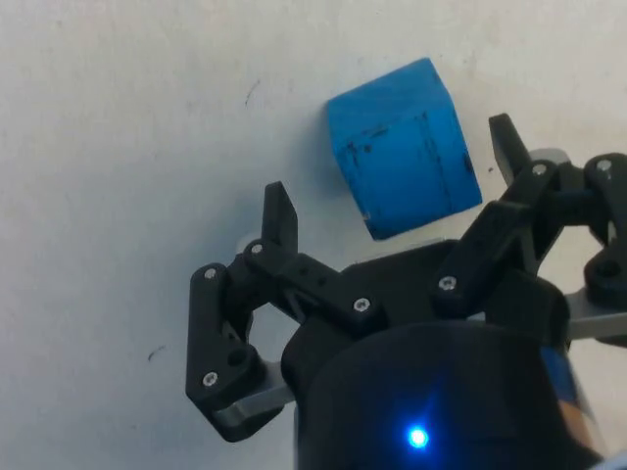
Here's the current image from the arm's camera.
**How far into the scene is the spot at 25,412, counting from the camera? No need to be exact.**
15in

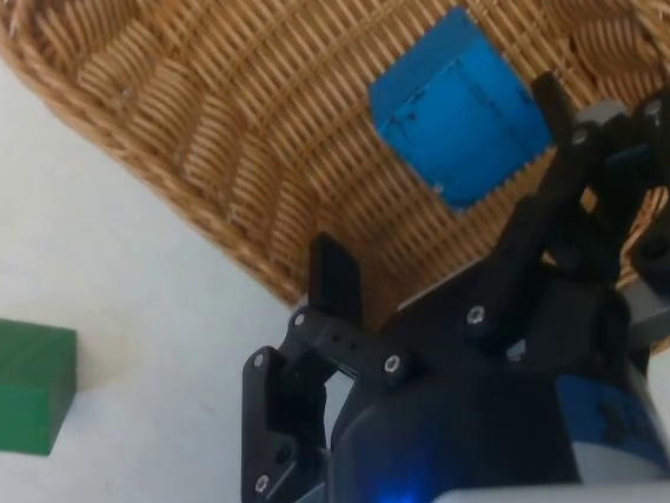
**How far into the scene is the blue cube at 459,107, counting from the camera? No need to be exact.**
10in

